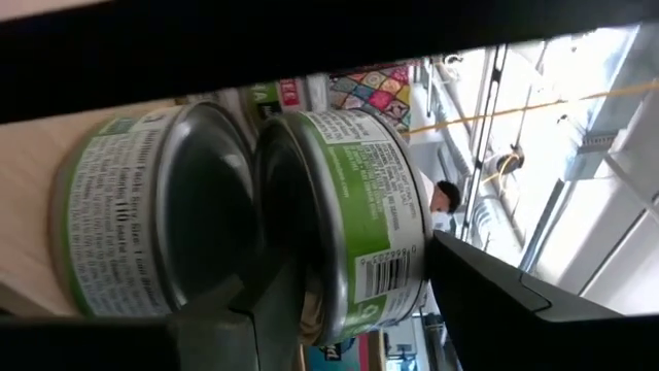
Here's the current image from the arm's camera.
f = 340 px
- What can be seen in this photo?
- There are cans with printed labels, dark gripper fingers, a wooden-looking surface, a colourful patterned item, a person in the background and an overhead yellow cable.
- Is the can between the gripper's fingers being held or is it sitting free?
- It appears to be held between the dark gripper fingers.
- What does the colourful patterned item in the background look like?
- It has a multicoloured pattern of repeated diamond-like shapes, with red and pink among the colours.
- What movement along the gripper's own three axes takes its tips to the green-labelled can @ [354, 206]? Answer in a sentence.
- Go 0.4 cm to the left, 2.0 cm up and 1.2 cm back.
